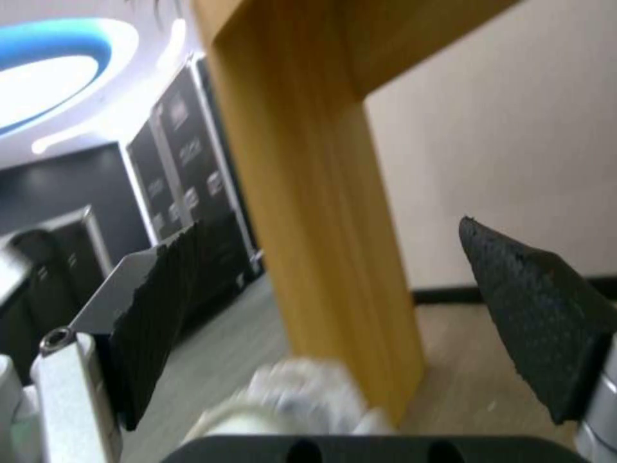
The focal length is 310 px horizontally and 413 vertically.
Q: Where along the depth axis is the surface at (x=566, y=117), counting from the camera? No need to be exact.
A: 0.76 m or so.
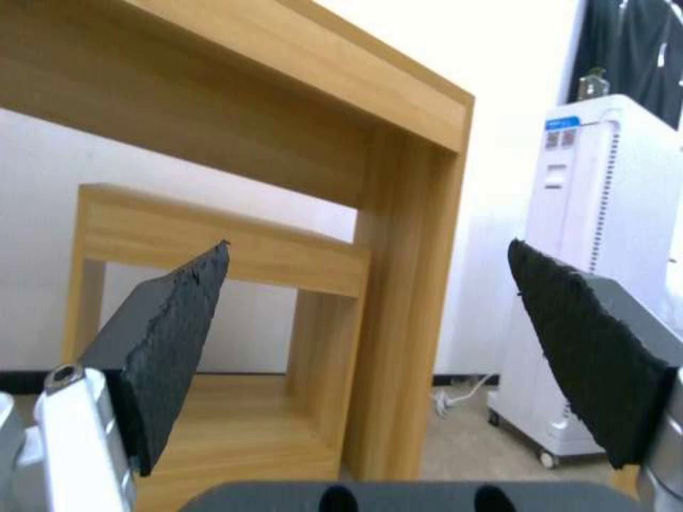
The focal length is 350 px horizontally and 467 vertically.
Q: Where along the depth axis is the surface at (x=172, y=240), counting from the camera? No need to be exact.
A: 0.63 m or so.
